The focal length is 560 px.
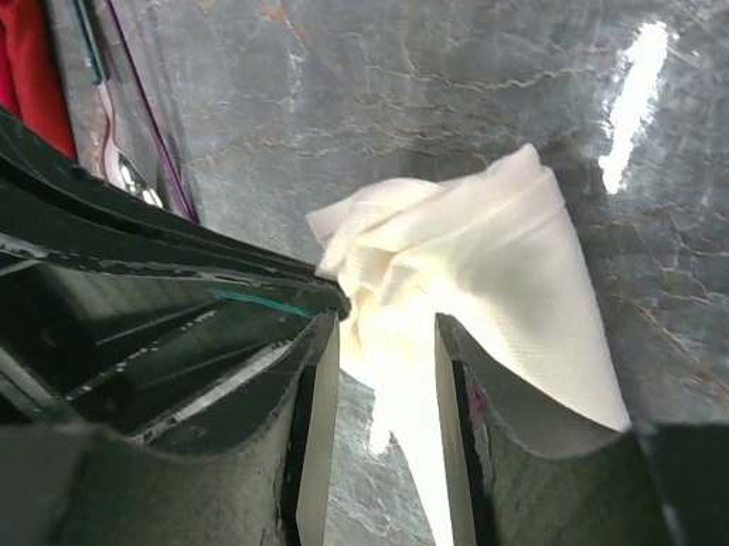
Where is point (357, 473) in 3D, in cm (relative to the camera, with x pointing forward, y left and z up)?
(26.1, 0.3, -9.3)

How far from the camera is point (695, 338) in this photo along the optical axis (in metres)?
0.129

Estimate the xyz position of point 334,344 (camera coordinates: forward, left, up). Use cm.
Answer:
(13.1, 0.7, -1.7)

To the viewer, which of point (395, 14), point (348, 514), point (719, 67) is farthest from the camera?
point (348, 514)

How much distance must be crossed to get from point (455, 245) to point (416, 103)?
0.172 feet

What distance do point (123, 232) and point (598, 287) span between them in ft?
0.409

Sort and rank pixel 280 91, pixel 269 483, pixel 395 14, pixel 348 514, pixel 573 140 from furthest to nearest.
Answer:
pixel 348 514, pixel 280 91, pixel 395 14, pixel 573 140, pixel 269 483

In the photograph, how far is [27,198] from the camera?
0.432 feet

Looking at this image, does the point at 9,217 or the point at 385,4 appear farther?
the point at 385,4

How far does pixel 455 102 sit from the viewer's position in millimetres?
159

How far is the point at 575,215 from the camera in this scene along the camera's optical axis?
0.143m

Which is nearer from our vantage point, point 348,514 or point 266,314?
point 266,314

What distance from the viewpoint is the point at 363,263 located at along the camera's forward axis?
0.165m

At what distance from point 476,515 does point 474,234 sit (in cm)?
7.7

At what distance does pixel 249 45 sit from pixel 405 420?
15.8 cm

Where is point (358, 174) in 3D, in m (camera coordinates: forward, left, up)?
(0.199, 0.002, 0.036)

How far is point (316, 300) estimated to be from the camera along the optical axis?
0.554 feet

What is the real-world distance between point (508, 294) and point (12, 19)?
37.5cm

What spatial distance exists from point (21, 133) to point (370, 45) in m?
0.102

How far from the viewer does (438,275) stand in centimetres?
15.4

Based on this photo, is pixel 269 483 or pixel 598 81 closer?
pixel 269 483

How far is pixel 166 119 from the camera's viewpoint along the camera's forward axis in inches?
11.51

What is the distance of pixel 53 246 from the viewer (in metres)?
0.128
